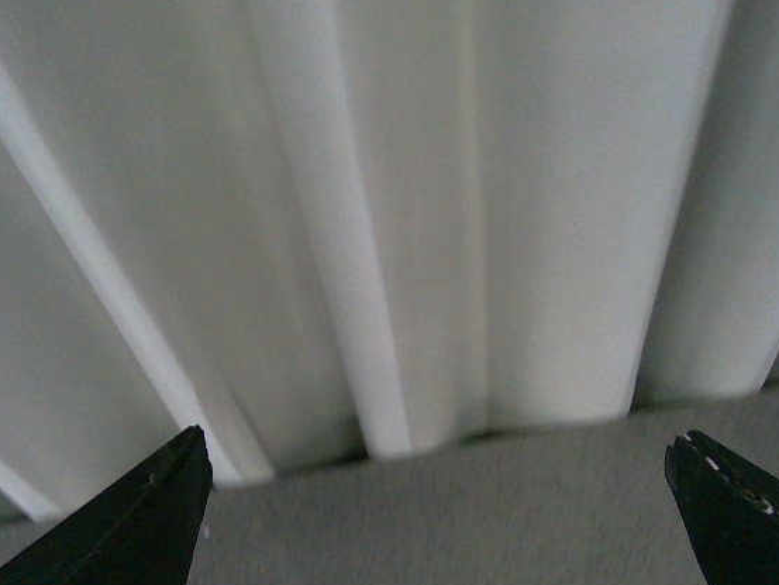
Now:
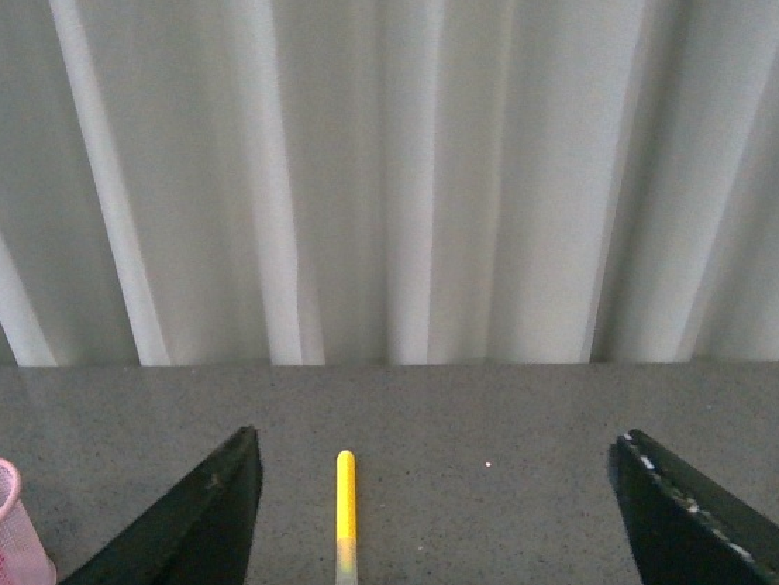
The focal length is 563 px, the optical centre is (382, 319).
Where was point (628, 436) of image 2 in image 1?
on the gripper
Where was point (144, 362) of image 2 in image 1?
hidden
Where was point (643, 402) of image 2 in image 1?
hidden
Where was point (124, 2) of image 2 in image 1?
out of view
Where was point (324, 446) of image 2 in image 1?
out of view
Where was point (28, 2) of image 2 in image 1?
out of view
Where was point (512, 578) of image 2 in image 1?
out of view
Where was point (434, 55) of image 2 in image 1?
[353, 110]
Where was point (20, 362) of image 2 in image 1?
out of view
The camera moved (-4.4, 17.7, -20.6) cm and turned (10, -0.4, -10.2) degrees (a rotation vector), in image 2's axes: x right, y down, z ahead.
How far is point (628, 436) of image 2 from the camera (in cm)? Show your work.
Match in image 1: it moves with the camera, so can't triangulate
Depth ≈ 9.6 cm
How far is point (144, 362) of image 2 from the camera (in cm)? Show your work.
Match in image 1: hidden, so can't triangulate
Depth ≈ 66.8 cm
